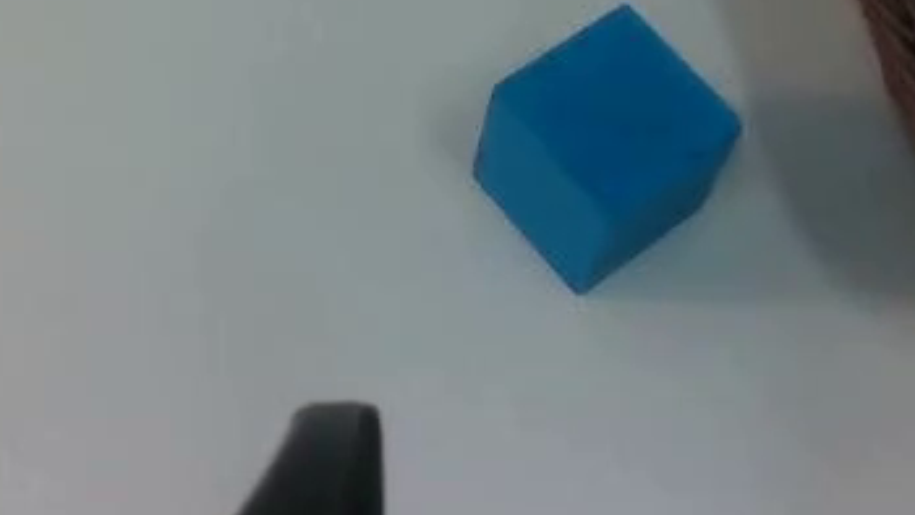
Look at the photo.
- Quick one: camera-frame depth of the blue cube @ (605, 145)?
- 41.6 cm
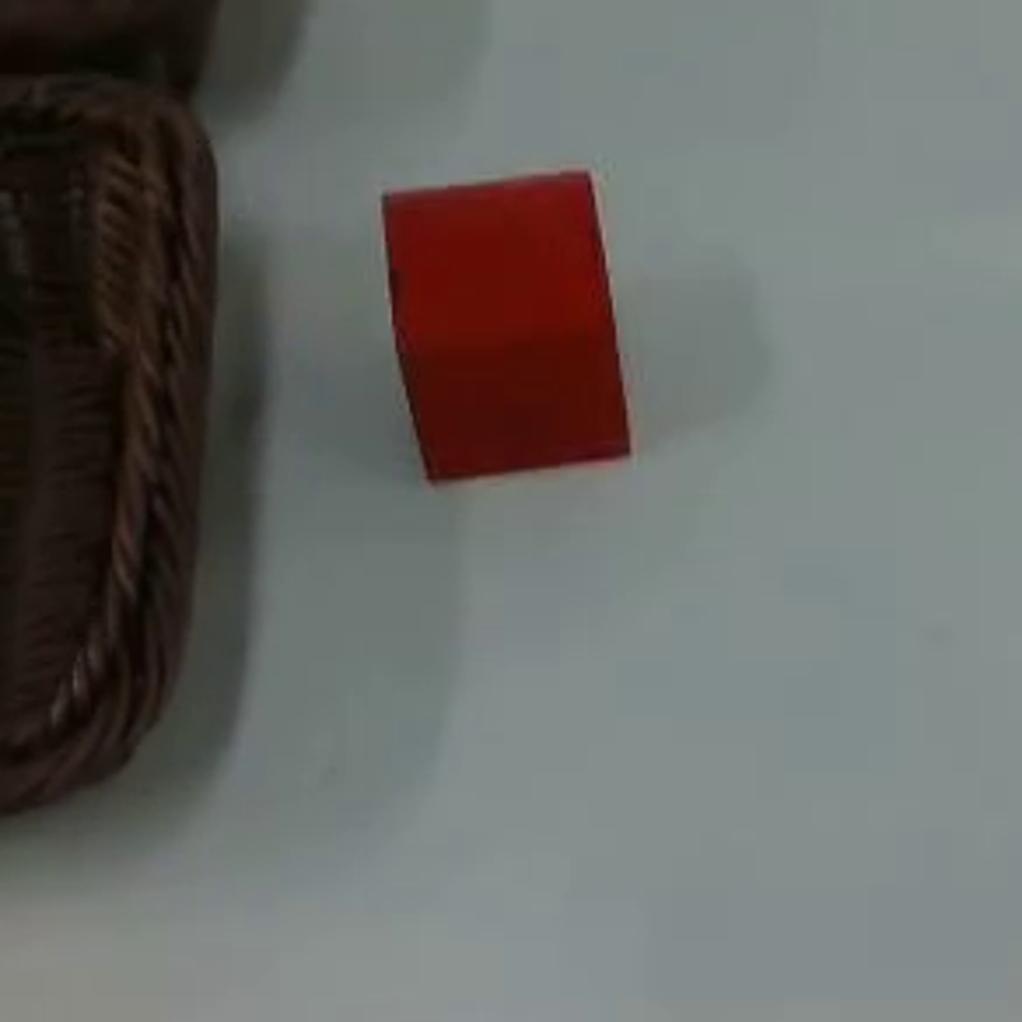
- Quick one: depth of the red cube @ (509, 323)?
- 47.0 cm
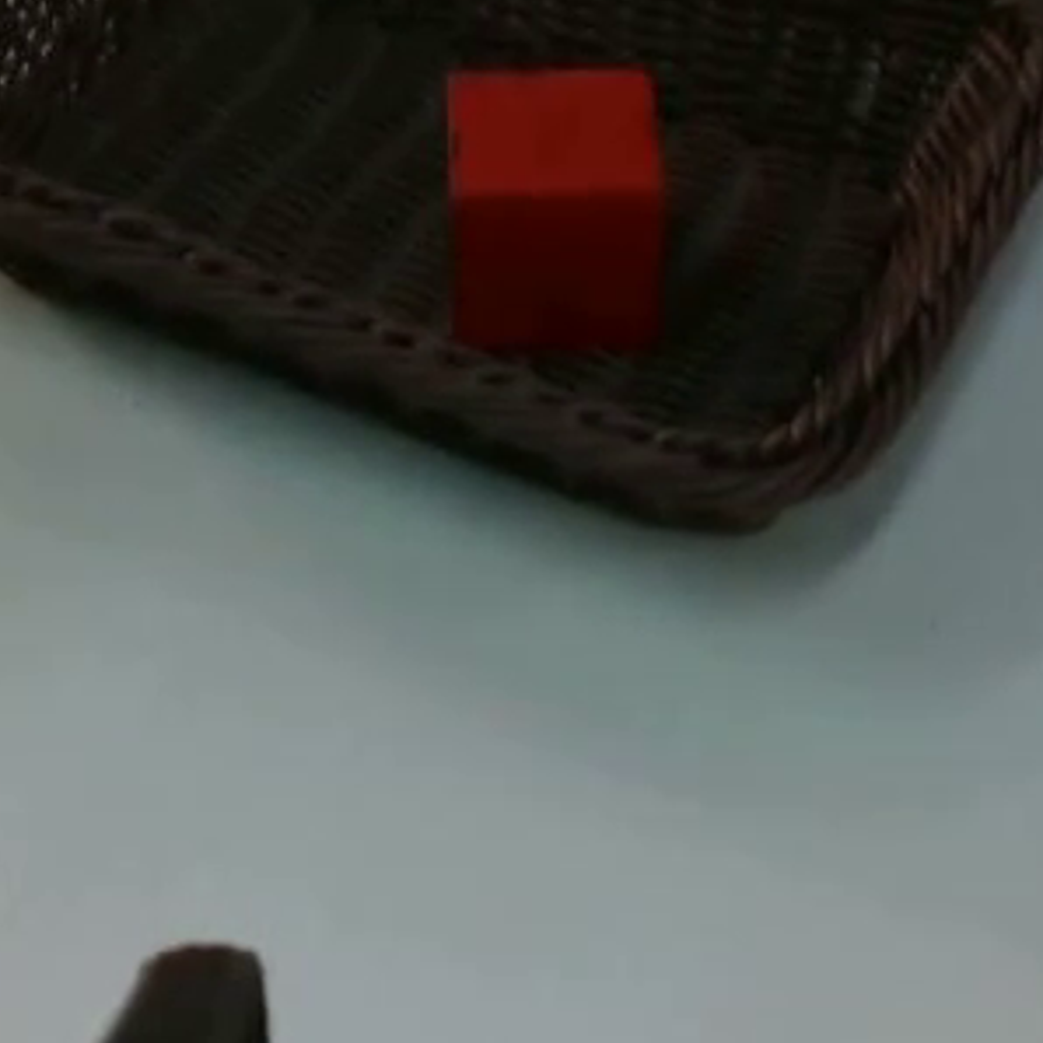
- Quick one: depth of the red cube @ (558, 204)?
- 49.2 cm
